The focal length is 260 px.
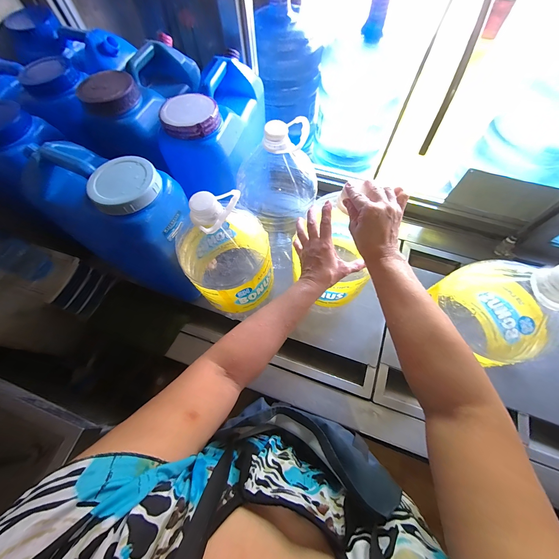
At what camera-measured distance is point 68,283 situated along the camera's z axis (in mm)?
709

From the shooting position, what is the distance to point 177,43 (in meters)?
1.047

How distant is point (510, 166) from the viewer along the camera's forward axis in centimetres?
84.6

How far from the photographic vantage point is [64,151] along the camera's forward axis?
1.776 feet

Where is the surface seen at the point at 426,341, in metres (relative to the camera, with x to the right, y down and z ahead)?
(0.172, 0.072, 0.305)

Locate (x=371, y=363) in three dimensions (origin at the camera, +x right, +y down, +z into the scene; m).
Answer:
(0.258, 0.237, 0.734)

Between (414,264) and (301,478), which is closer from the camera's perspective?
(301,478)

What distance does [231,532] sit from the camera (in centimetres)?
18.8

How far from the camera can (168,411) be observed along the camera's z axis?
26.4 cm

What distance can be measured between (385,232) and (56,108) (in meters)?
0.807

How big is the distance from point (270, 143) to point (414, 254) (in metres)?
0.642

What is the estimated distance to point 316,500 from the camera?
229 mm

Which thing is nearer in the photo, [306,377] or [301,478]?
[301,478]

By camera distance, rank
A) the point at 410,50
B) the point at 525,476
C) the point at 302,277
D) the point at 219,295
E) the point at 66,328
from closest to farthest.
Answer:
the point at 525,476, the point at 302,277, the point at 219,295, the point at 410,50, the point at 66,328

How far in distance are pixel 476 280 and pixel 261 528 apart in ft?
1.639

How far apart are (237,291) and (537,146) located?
0.981 metres

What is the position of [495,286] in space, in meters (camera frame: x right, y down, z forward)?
(0.488, 0.017, 0.591)

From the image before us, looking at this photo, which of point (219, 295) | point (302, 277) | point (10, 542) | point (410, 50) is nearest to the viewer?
point (10, 542)

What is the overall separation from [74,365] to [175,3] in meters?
1.382

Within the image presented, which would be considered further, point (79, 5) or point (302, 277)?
point (79, 5)

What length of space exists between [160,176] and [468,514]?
60.9cm

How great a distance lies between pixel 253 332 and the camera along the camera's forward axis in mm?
384

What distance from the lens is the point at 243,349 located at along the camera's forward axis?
0.369 meters
